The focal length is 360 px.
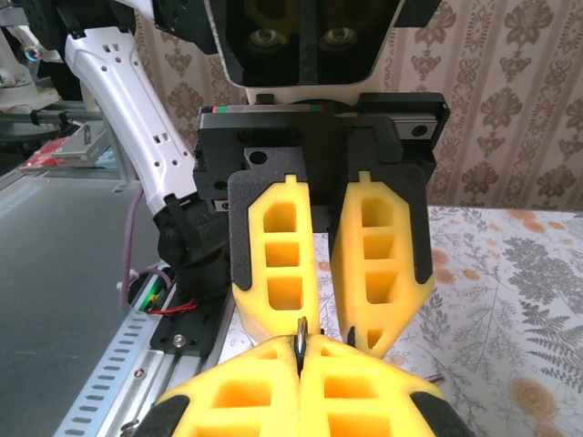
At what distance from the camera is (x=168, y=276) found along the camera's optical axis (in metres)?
0.502

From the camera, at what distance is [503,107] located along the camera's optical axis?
2.011 feet

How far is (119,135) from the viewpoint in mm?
377

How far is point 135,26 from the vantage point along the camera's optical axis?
0.390 meters

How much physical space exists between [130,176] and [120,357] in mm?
441

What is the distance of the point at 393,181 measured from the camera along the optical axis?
0.118 m

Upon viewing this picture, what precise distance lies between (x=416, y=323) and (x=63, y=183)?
2.389ft

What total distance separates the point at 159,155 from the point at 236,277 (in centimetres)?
30.2

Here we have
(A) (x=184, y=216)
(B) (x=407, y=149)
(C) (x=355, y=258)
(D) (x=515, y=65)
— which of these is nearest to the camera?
(C) (x=355, y=258)

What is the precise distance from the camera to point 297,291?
11.3cm

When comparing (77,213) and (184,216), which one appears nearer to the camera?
(184,216)

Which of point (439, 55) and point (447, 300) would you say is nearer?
point (447, 300)

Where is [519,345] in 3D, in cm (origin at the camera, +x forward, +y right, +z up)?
(39.6, 25.4, -14.3)

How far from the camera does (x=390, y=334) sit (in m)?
0.105

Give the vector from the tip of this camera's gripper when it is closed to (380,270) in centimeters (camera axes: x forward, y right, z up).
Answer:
(1.6, 2.5, 1.9)

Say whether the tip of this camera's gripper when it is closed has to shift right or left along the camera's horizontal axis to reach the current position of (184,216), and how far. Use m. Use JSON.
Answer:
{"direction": "left", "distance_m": 0.115}

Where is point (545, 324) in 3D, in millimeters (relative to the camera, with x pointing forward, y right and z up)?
(420, 300, -127)

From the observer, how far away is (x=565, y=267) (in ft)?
1.649

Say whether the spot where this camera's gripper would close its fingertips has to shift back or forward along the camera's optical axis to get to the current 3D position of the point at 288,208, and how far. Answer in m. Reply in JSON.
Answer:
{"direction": "forward", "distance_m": 0.023}

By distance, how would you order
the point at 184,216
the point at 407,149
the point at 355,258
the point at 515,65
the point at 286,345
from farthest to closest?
1. the point at 515,65
2. the point at 184,216
3. the point at 407,149
4. the point at 355,258
5. the point at 286,345

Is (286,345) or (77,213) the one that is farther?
(77,213)

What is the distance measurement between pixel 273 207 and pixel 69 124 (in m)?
1.010

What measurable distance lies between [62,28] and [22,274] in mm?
351

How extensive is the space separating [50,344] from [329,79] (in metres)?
0.456

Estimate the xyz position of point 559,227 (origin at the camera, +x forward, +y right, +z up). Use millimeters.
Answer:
(583, 441, -15)

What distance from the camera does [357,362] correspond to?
0.074 m

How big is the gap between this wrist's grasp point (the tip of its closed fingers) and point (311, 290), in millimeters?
19
